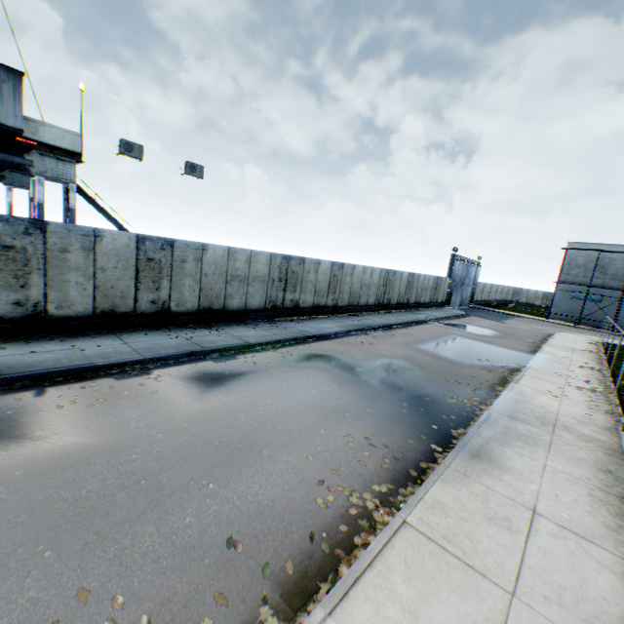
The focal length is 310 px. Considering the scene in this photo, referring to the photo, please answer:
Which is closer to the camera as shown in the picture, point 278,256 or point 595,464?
point 595,464

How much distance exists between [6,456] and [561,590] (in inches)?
310

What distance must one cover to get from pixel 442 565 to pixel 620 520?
3.66 meters

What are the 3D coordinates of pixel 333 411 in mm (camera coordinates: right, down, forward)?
(546, 2487, 7766)

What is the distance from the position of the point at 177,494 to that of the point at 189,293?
9.28m

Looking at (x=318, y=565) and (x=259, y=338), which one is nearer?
(x=318, y=565)

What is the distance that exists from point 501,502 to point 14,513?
22.9ft

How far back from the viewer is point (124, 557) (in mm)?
3596

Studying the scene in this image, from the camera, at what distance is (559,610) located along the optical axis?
138 inches

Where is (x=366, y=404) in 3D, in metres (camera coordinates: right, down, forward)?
(1.47, 2.50, 8.46)

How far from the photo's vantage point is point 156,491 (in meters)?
4.57

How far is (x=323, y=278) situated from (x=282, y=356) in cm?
842

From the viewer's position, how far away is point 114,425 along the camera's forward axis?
5.98m

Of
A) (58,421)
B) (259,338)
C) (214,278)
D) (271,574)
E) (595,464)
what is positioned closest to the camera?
(271,574)

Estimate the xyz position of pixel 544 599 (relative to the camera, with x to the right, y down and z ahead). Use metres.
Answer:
(2.69, 3.32, 3.61)

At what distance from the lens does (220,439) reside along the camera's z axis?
19.8ft

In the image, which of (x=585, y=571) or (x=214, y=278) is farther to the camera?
(x=214, y=278)

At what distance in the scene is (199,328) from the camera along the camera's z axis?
1264cm

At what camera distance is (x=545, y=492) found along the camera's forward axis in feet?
18.1

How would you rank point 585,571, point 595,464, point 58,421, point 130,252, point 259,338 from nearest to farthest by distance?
point 585,571
point 58,421
point 595,464
point 130,252
point 259,338

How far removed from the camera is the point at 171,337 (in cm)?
1102

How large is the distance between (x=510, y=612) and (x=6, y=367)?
10197 millimetres

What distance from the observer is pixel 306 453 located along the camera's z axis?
19.6 feet
